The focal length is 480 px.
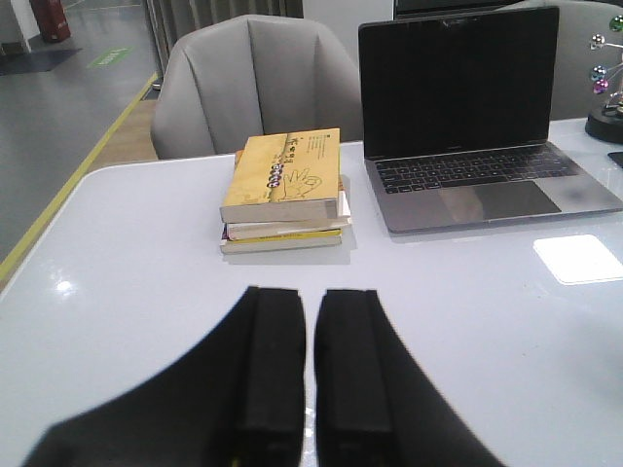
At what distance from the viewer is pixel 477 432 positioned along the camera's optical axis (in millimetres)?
383

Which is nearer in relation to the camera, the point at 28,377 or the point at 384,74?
the point at 28,377

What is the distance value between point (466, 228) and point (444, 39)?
298 millimetres

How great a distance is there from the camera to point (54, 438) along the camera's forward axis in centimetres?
6.1

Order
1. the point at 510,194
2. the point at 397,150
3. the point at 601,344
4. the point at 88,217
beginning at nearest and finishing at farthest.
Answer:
the point at 601,344 → the point at 510,194 → the point at 88,217 → the point at 397,150

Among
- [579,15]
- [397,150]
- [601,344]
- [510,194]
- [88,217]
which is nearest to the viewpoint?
[601,344]

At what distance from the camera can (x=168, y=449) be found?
6.1 cm

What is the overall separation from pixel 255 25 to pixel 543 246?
2.612 feet

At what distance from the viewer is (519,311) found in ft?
1.596

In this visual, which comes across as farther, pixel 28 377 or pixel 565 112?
pixel 565 112

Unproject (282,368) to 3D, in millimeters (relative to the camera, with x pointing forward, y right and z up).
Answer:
(86, -5, -28)

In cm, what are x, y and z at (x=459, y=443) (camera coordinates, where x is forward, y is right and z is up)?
(6.8, 2.1, -3.3)

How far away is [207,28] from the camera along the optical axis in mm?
1072

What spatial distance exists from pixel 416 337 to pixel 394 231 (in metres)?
0.169

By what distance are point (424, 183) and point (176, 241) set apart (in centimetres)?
36.0

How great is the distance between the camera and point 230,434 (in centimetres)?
7.2

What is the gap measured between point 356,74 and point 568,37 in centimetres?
45.0

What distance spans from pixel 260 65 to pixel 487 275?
0.747 metres

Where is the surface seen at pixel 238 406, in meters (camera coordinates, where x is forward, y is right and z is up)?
(0.077, -0.012, -0.031)

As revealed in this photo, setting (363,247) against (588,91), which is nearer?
(363,247)

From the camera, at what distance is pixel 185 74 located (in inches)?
40.71

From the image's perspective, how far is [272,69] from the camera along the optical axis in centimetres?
107.9

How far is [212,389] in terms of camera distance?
75 millimetres
